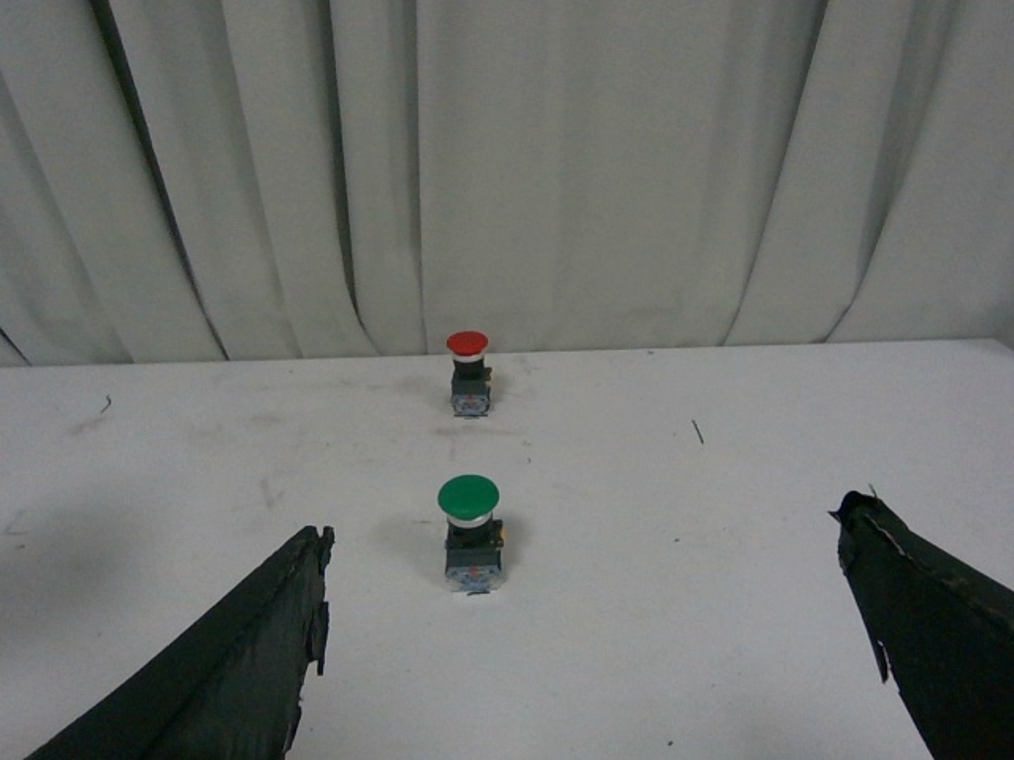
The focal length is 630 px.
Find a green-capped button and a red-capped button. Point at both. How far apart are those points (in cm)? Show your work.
Green-capped button: at (466, 497), depth ≈ 39.0 cm
Red-capped button: at (466, 344), depth ≈ 57.1 cm
Offset in the image plane ≈ 10.8 cm
Depth offset = 57.1 - 39.0 = 18.1 cm
Distance = sqrt(offset in the image plane^2 + depth offset^2) = sqrt(10.8^2 + 18.1^2) = 21.1 cm
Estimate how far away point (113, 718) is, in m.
0.063
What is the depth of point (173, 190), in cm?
57.6
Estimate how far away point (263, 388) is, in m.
0.657
